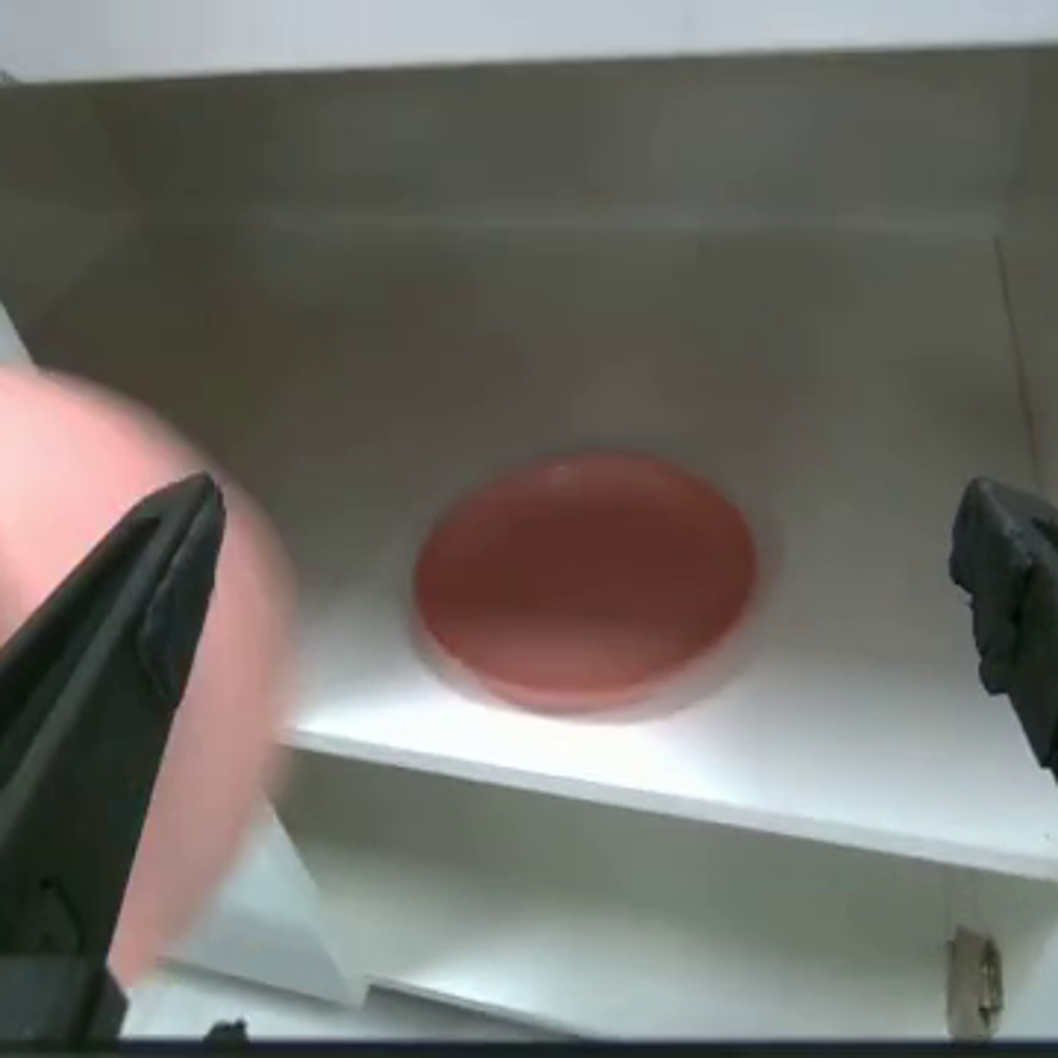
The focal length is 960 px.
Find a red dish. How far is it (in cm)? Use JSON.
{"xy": [580, 577], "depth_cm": 44.6}
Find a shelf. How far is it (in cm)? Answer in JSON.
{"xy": [827, 800], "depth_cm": 36.6}
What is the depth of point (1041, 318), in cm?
50.8
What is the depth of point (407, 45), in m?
0.182
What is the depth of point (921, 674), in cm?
39.7
